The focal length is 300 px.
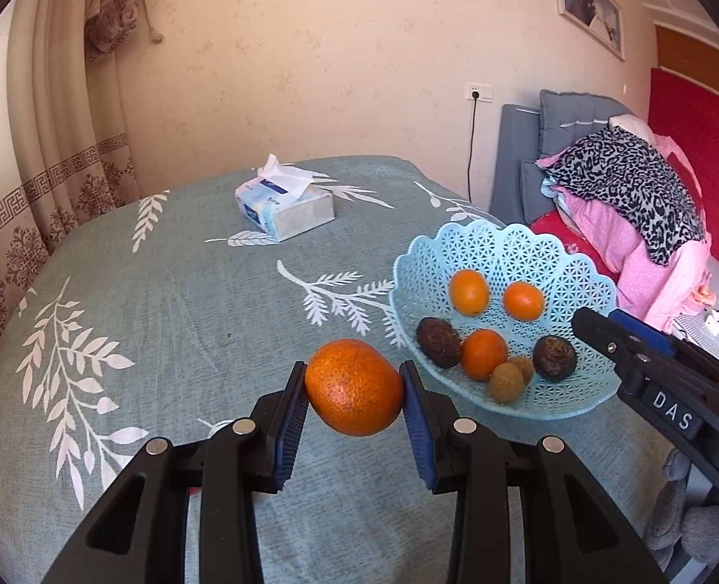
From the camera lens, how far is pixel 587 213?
1011 millimetres

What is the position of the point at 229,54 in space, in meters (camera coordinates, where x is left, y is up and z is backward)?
(0.458, 0.844, -0.744)

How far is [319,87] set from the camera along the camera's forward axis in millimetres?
941

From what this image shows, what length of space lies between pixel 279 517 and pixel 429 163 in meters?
1.424

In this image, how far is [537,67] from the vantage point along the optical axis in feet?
3.626

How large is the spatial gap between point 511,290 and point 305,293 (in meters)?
0.196

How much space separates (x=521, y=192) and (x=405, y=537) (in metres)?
1.568

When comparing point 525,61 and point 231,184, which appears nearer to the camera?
point 231,184

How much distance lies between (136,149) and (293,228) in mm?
977

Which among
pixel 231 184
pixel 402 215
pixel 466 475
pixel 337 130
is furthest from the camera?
pixel 337 130

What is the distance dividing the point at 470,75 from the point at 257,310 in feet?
4.747

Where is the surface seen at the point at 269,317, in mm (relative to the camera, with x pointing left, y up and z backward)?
(83, -23, -269)

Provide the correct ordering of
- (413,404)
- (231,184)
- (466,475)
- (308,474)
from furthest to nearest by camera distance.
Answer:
1. (231,184)
2. (308,474)
3. (413,404)
4. (466,475)

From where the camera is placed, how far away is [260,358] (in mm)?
235

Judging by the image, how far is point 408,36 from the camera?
894 mm

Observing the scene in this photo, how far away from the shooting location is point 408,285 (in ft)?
0.819

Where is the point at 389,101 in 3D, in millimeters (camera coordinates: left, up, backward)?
(-128, 785, -1061)

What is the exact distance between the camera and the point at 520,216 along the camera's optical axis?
1.366 m

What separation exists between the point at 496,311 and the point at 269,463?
0.253 metres

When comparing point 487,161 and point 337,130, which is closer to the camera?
point 337,130

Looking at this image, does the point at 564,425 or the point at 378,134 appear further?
the point at 378,134

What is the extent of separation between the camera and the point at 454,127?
4.000ft

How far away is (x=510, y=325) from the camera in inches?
9.90
